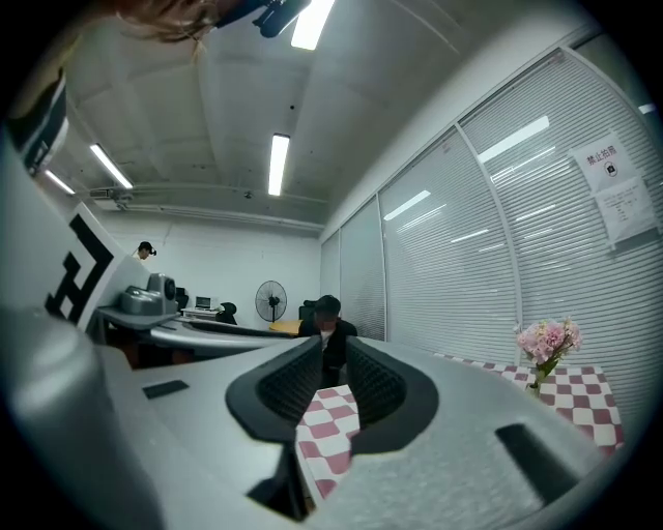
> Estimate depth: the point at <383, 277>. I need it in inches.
Roughly 60.9 in.
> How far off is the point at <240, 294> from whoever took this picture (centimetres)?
Somewhere near 302.6 cm.
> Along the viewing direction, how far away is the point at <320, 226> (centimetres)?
358.1 cm, roughly.
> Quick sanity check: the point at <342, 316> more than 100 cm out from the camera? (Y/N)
Y
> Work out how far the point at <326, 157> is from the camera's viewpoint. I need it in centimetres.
Depth: 267.9 cm.
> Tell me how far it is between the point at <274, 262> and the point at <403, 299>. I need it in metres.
Just about 2.925 m.
